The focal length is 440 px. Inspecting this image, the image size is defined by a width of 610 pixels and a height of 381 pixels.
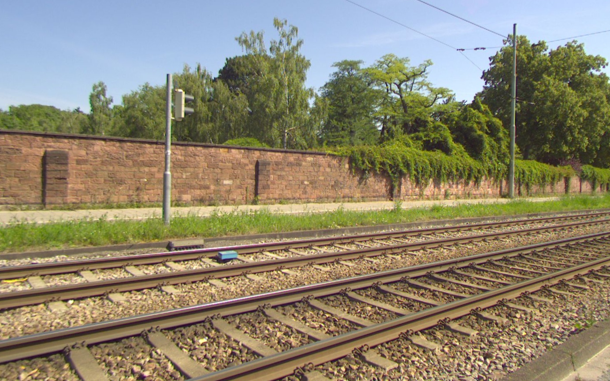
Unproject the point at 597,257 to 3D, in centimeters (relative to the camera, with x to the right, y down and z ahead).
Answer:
(603, 132, 899)

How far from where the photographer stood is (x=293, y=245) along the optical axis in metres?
9.17

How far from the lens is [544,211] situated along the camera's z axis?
19027 mm

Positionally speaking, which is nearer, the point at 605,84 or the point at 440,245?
the point at 440,245

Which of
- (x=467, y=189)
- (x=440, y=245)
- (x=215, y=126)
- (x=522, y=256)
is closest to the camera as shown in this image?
(x=522, y=256)

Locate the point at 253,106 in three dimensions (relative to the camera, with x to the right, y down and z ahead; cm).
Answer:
(-409, -643, 3470)

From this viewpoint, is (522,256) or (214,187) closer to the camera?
(522,256)

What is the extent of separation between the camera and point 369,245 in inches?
390

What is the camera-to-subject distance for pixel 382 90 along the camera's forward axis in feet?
146

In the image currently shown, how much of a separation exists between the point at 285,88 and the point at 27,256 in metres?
28.9

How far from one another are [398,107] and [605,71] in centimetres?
2739

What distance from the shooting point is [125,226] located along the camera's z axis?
8645 millimetres

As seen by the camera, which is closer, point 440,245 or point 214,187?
point 440,245

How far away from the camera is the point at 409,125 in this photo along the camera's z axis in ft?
149

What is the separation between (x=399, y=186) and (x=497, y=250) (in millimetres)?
12286

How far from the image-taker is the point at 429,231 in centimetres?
1211

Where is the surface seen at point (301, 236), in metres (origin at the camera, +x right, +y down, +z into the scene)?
(-0.08, 1.03, 10.32)

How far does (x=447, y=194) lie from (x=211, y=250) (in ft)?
63.9

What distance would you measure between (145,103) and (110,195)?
50009 mm

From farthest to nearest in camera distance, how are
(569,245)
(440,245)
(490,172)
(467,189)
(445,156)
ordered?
(490,172)
(467,189)
(445,156)
(569,245)
(440,245)

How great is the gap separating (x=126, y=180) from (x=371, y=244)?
26.1 ft

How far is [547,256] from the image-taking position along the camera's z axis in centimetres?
894

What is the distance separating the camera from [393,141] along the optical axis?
23120 millimetres
